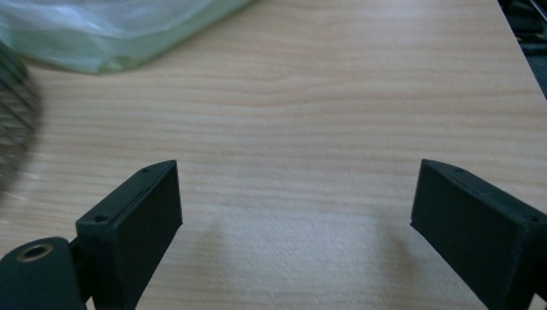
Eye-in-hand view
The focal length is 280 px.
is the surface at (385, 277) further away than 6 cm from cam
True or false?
true
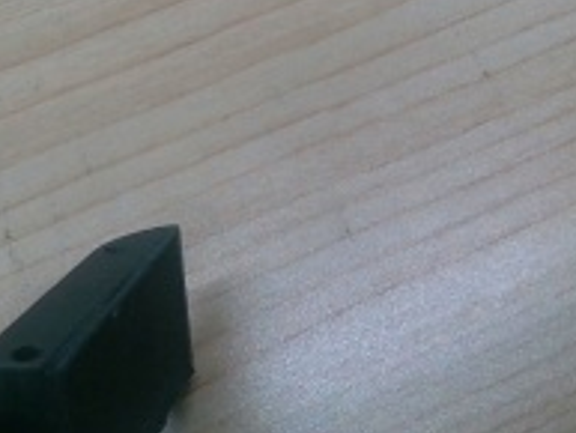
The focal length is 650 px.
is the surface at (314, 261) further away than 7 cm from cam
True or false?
true
